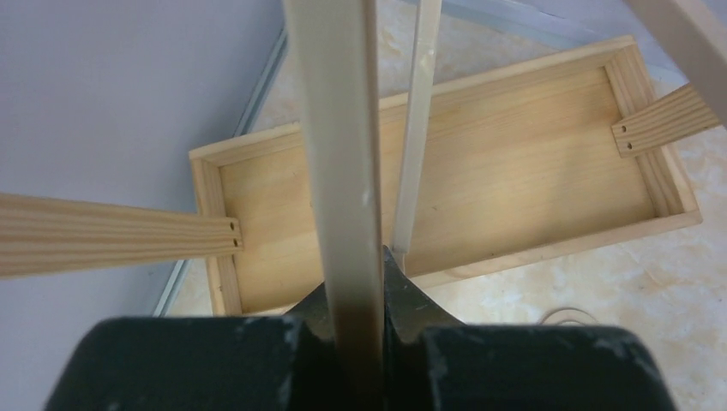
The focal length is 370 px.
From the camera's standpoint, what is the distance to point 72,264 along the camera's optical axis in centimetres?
25.3

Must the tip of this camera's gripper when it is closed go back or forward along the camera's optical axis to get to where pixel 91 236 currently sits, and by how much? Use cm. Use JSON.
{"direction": "forward", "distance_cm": 12.1}

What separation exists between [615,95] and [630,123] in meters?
0.056

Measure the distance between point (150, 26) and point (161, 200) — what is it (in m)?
0.213

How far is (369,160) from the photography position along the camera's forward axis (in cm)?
5.5

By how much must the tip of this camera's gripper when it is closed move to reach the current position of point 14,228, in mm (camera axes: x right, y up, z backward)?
(-214, 6, -71)

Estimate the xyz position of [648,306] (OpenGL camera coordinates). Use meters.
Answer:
(0.336, -0.121, -0.442)

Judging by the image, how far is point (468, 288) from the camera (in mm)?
467

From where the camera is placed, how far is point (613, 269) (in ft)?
1.482

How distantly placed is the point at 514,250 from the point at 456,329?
46.5cm

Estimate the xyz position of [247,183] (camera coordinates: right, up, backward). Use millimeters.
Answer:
(-169, 30, -513)

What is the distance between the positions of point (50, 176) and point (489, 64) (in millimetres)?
513

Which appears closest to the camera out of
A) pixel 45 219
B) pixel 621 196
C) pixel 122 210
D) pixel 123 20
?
pixel 45 219

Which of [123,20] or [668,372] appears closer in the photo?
[123,20]

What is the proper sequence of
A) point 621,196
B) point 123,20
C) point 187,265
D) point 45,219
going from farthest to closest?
point 187,265, point 621,196, point 123,20, point 45,219

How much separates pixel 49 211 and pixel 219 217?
8.46 inches

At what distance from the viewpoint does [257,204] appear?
0.508 metres

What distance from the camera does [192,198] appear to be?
536 millimetres

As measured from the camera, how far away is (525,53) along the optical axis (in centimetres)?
50.1

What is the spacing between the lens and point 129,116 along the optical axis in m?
0.385

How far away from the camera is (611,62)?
0.461 m

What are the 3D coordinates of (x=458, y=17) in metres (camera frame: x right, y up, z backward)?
(0.125, 0.266, -0.519)

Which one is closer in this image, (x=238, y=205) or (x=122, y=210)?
(x=122, y=210)

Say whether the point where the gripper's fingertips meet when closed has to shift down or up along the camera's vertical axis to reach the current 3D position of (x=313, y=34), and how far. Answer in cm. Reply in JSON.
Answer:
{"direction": "up", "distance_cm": 4.0}

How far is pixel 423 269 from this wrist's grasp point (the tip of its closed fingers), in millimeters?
336

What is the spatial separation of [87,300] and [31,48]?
281 mm
